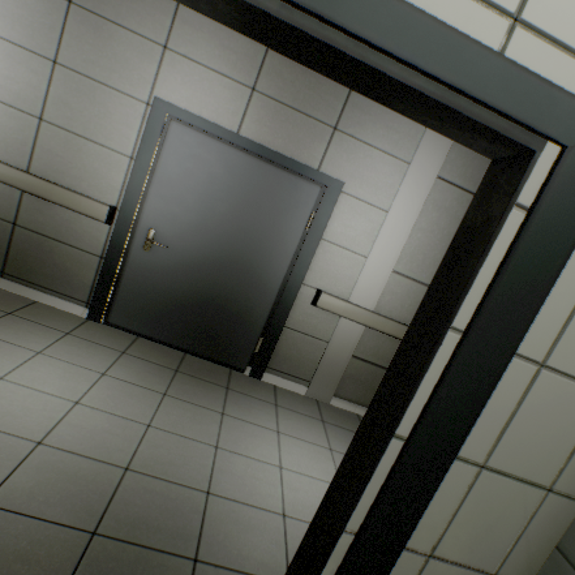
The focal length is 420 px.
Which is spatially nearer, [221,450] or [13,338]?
[221,450]

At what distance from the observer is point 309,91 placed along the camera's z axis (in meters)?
3.96

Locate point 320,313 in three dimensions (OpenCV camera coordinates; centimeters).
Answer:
(34, 29, 435)

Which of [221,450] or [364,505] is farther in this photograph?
[221,450]

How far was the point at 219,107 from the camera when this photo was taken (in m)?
3.94

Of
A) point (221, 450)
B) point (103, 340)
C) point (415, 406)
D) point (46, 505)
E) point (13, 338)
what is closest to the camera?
point (415, 406)

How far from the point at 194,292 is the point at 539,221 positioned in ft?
11.7

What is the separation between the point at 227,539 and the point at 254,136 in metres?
3.30

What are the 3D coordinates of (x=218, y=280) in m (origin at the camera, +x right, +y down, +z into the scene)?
(-0.69, -0.05, 4.21)

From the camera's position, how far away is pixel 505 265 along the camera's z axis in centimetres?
102

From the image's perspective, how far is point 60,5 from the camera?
12.2ft

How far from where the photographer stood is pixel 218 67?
3.88m

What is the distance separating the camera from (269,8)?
3.00ft

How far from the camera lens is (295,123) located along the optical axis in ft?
13.1

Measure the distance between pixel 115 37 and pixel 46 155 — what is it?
1193mm

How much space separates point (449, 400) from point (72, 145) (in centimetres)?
402

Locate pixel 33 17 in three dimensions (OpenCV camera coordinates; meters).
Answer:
(-2.12, -2.23, 3.73)

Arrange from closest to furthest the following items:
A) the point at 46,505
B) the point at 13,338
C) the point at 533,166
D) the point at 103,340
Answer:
the point at 533,166 → the point at 46,505 → the point at 13,338 → the point at 103,340

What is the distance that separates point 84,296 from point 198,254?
1217 mm

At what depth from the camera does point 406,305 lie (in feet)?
14.4

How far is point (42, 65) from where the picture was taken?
3.80 meters

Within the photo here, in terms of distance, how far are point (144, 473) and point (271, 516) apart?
0.82 m

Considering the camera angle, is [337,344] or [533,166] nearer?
[533,166]
